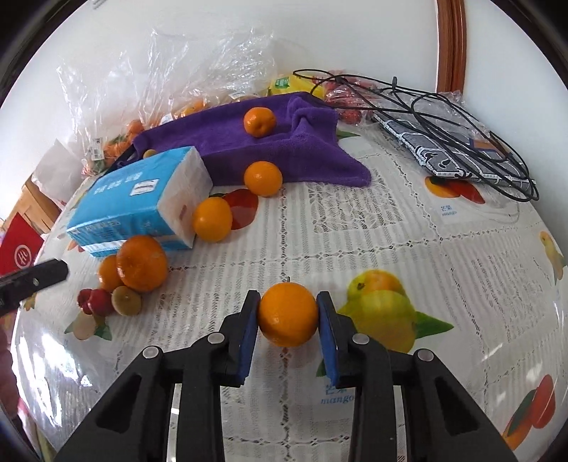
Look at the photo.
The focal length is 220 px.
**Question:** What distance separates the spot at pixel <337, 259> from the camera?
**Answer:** approx. 148 millimetres

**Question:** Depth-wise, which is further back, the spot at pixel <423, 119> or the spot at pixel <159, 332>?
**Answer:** the spot at pixel <423, 119>

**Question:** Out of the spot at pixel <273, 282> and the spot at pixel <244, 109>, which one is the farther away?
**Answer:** the spot at pixel <244, 109>

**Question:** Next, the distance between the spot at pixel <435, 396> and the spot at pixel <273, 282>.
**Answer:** approx. 117 millimetres

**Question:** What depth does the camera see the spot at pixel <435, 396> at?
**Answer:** approx. 41 millimetres

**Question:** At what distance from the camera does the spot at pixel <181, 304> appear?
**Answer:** approx. 141 millimetres

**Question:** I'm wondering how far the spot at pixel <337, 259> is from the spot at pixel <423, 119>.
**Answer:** approx. 237 millimetres

